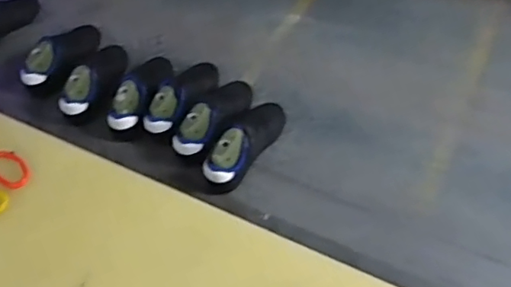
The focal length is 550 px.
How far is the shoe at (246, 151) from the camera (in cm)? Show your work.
Opposite edges: (278, 104), (208, 184)
Physical size parallel to the image plane: about 16.9 cm
Apparent size = sqrt((278 - 208)^2 + (184 - 104)^2) = 106 px
Depth = focal length * physical size / apparent size = 550 * 16.9 / 106 = 87.7 cm
